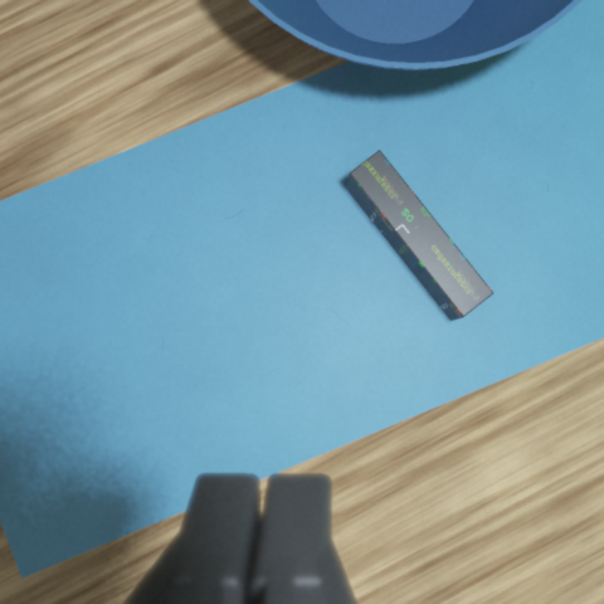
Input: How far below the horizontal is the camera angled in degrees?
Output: about 86 deg
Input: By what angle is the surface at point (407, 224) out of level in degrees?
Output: about 0 deg
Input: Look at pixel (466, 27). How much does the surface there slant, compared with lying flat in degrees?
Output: about 61 deg
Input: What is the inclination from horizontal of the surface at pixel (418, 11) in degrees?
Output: about 0 deg
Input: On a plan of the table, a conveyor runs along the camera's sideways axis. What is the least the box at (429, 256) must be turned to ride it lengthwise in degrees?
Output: about 52 deg
